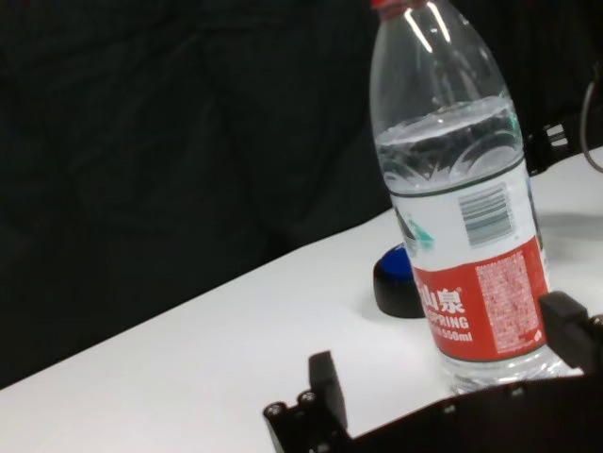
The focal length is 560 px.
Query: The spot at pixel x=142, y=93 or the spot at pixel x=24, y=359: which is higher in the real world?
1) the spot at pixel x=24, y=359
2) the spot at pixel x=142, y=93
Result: 2) the spot at pixel x=142, y=93
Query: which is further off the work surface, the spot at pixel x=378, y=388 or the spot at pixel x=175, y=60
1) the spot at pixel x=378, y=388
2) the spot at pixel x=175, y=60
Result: 2) the spot at pixel x=175, y=60
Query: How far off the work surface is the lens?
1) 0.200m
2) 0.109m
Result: 1) 0.200m
